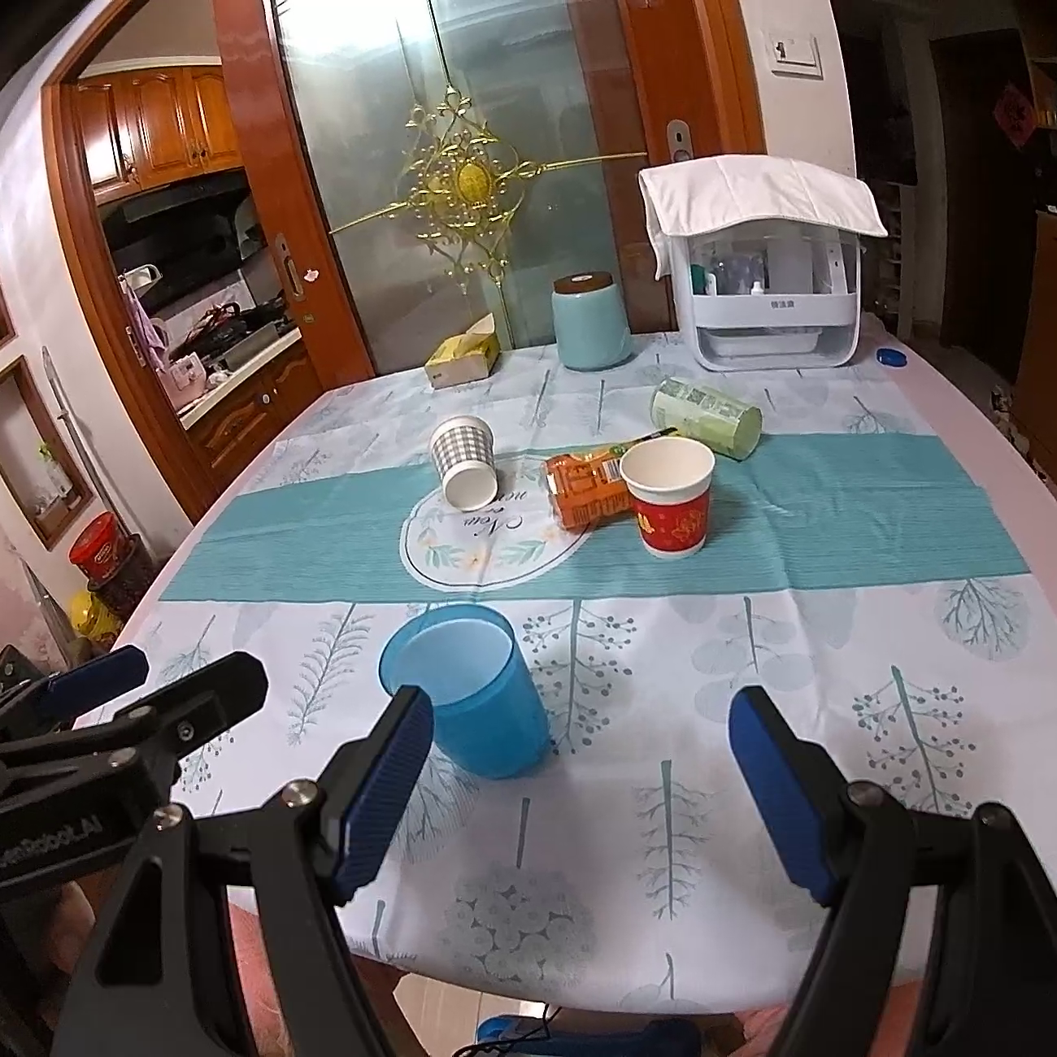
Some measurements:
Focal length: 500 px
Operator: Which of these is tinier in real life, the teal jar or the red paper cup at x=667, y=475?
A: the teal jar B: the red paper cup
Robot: B
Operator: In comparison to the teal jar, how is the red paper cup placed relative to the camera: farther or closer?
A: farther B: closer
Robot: B
